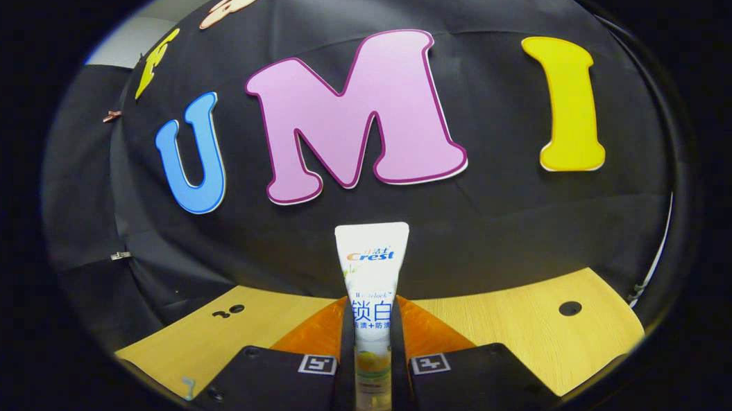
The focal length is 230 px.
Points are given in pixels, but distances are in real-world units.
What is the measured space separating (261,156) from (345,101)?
185 mm

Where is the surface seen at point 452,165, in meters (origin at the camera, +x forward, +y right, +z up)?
(0.314, 0.130, 0.068)

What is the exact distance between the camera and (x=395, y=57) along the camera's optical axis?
10.30 inches

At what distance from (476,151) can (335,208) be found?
254 mm

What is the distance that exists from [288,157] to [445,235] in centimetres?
30.7

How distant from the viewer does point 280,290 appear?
22.47 inches

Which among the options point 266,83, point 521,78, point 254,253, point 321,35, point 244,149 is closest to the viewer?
point 521,78

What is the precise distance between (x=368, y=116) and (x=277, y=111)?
6.15 inches

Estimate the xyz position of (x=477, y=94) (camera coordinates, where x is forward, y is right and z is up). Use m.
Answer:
(0.266, 0.168, 0.188)

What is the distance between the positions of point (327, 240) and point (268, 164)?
7.60 inches

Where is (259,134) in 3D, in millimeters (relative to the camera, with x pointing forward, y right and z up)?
(346, -189, 140)

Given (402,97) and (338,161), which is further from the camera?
(338,161)

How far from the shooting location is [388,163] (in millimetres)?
330

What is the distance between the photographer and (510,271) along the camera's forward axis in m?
0.369

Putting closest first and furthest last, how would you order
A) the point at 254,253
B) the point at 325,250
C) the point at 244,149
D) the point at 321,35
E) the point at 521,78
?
the point at 521,78 → the point at 321,35 → the point at 244,149 → the point at 325,250 → the point at 254,253

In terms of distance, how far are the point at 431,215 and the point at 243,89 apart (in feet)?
1.405

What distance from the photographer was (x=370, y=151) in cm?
32.9

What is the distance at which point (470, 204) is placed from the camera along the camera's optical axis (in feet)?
1.093

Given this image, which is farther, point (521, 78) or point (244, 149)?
point (244, 149)

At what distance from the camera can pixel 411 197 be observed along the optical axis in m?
0.347

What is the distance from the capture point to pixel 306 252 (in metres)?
0.448

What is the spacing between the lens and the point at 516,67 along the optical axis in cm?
22.6
